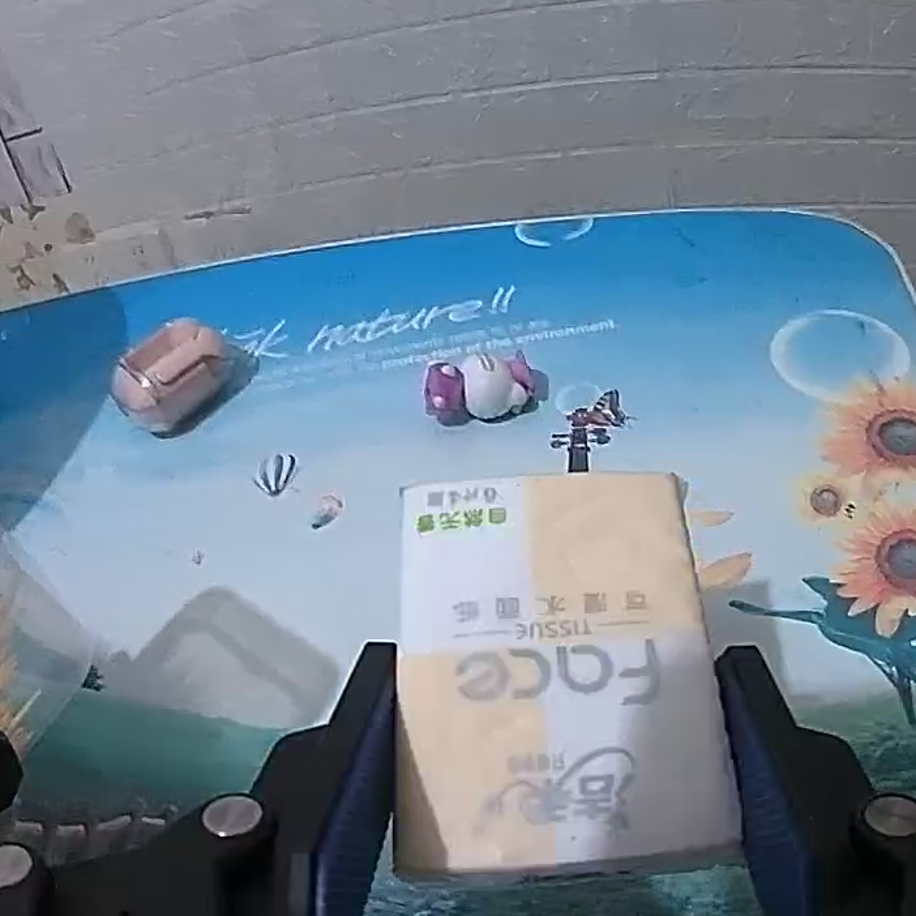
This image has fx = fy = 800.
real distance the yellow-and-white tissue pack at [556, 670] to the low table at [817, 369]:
18.3 cm
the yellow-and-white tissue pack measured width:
4.4 cm
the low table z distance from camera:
25.9 cm
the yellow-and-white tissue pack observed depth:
10.9 cm
